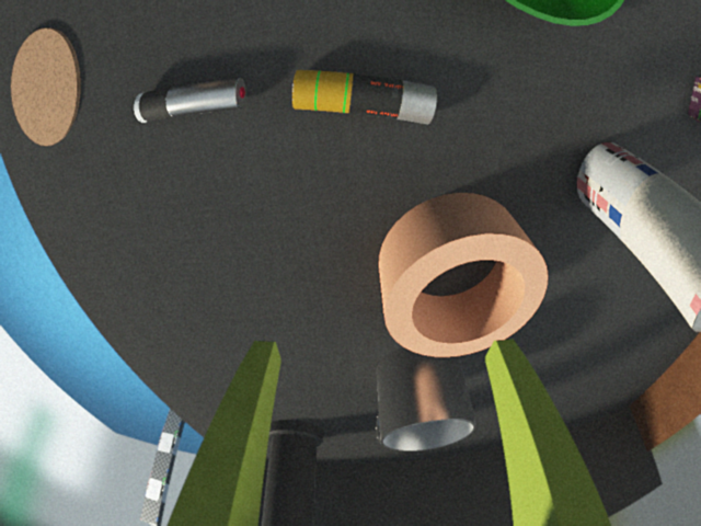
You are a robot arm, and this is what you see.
the battery at (191, 99) vs the coaster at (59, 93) closer to fingers: battery
lateral move to align with the roll of tape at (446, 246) (cm): right: 3.4
fingertip proximity the battery at (364, 95) or the mug: battery
fingertips to the roll of tape along approach axis (cm): 6.3
distance, fingertips to the can (cm): 15.5
the surface at (501, 110) left or right of hand: right
jaw tips to the surface at (669, 259) forward along the approach axis (cm): 1.4
remaining TCP advance to the surface at (336, 415) (cm): 11.6
